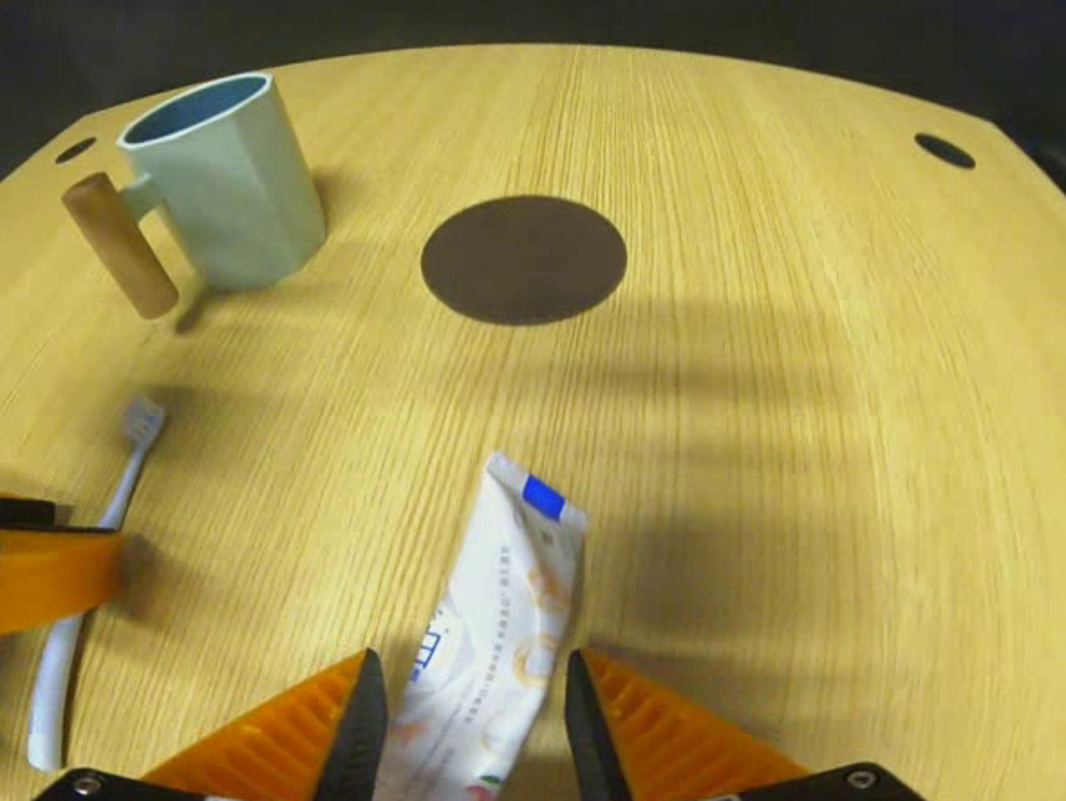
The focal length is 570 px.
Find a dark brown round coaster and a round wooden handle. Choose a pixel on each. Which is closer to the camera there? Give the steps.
Dark brown round coaster: at (524, 261), depth ≈ 26.0 cm
Round wooden handle: at (121, 248), depth ≈ 20.7 cm
Depths: 20.7 < 26.0
Answer: round wooden handle
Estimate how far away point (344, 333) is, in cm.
25.1
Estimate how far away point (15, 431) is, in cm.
25.3
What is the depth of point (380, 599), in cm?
18.3
